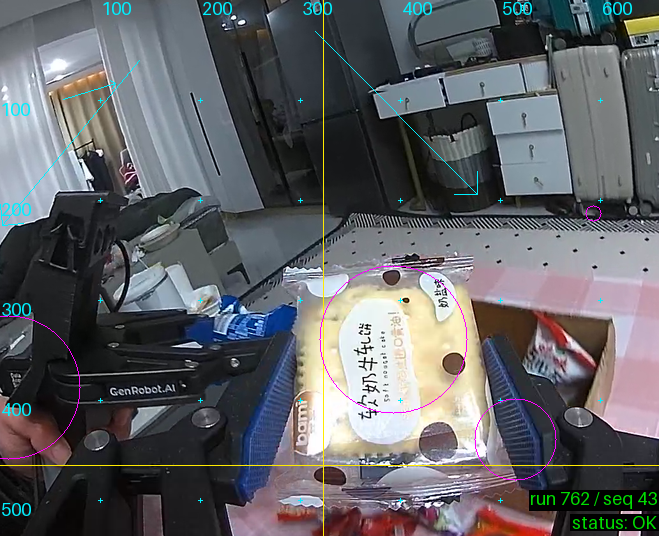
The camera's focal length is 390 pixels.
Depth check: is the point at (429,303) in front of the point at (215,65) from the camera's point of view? yes
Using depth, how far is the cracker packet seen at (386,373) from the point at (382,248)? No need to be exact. about 82 inches
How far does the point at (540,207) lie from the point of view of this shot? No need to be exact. about 77 inches
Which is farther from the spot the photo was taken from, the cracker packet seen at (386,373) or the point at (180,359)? the point at (180,359)
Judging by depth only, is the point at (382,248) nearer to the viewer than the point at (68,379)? no
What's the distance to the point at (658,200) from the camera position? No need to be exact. about 54 inches
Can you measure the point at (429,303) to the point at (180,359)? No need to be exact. about 6 inches
